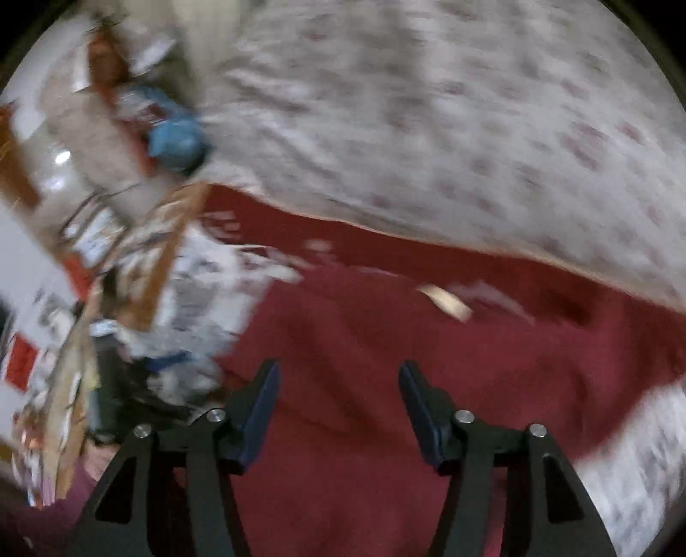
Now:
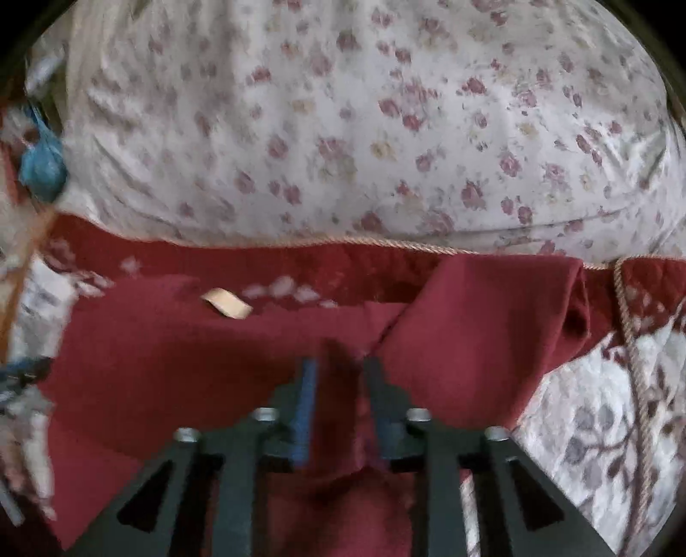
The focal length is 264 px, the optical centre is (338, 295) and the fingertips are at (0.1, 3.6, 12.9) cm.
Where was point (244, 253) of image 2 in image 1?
[446, 252]
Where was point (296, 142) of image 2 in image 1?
[496, 161]
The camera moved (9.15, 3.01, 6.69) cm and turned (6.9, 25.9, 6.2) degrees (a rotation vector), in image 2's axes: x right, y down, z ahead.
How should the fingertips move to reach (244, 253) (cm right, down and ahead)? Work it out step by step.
In image 1: (446, 252)
Lens distortion: too large to triangulate
Estimated depth ≈ 31.1 cm
Right of the camera ≈ -11.7 cm
Down from the camera ≈ -5.3 cm
From the fingertips = (right, down, depth) - fingertips = (-11.7, -5.3, 31.1) - (0.1, 3.6, 12.9) = (-11.8, -8.9, 18.2) cm
Would the fingertips close on that exact spot? no
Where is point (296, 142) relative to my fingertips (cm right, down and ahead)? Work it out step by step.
In image 1: (496, 161)
Lens distortion: too large to triangulate
Estimated depth ≈ 25.6 cm
Right of the camera ≈ -4.8 cm
Down from the camera ≈ -17.1 cm
From the fingertips = (right, down, depth) - fingertips = (-4.8, -17.1, 25.6) - (0.1, 3.6, 12.9) = (-4.9, -20.7, 12.7) cm
Would the fingertips close on that exact spot? no
